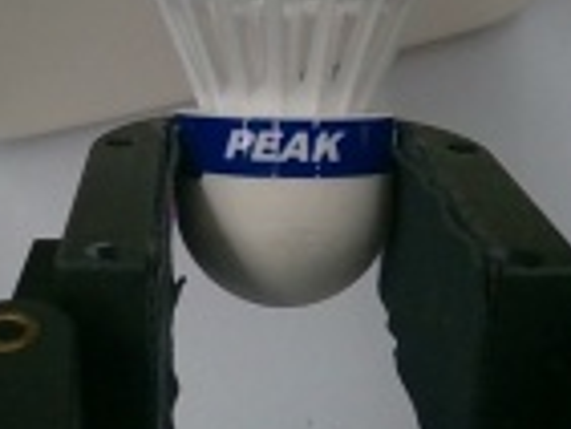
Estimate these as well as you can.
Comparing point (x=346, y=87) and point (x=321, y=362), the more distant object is point (x=321, y=362).
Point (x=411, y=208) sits 0.096 m from the camera.
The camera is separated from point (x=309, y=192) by 0.096 m.
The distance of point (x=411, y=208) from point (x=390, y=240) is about 0.010 m.
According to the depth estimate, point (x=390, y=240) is 0.105 m from the camera.
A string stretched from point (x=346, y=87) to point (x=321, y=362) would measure 0.215 m.
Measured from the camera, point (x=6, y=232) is 0.308 m away.
